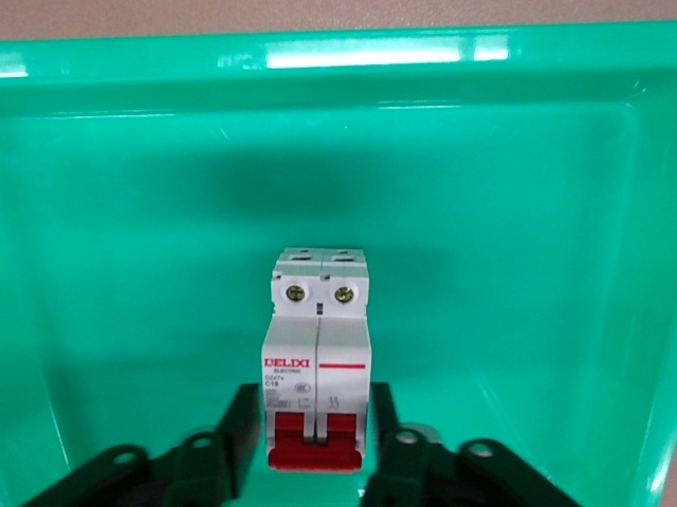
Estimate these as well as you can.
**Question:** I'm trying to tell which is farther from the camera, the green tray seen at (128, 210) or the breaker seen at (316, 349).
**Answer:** The green tray, I'd say.

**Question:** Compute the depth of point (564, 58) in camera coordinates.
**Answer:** Somewhere near 140 mm.

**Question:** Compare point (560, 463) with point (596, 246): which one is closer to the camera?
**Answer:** I'd say point (596, 246).

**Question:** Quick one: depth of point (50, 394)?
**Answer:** Around 210 mm.

